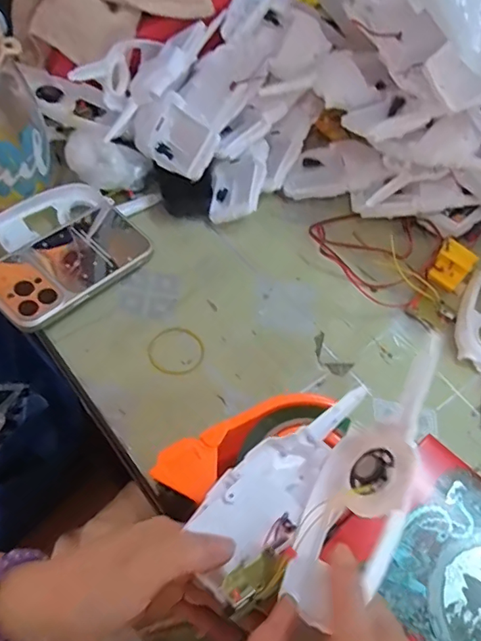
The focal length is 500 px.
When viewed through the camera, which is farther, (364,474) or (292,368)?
(292,368)

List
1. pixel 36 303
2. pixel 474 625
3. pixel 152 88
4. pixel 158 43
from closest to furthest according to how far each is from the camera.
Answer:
pixel 474 625
pixel 36 303
pixel 152 88
pixel 158 43

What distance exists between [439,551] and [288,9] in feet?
1.800

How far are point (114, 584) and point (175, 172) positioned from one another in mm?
408

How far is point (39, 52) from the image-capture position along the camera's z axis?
561 millimetres

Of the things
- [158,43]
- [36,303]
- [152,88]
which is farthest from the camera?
[158,43]

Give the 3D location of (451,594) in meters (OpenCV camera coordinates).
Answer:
(0.117, 0.151, 0.252)

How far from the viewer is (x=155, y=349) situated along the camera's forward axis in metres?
0.440

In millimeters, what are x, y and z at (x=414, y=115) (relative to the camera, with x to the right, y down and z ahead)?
(161, -185, 483)

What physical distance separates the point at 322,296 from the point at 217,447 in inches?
8.67

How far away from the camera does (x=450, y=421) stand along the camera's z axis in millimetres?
417

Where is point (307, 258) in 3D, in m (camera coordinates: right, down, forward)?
(0.069, -0.060, 0.515)

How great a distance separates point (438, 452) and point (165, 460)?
0.175m

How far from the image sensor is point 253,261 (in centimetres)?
50.7

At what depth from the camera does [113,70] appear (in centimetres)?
51.2

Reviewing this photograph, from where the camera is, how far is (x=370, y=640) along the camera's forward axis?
0.192 metres

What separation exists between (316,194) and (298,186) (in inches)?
0.81

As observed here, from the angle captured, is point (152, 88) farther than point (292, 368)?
Yes

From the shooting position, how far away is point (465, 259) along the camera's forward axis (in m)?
0.475

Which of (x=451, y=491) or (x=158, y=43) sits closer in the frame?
(x=451, y=491)

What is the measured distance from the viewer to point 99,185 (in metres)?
0.520

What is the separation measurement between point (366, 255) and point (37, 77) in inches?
15.03

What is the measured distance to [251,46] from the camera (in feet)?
1.809
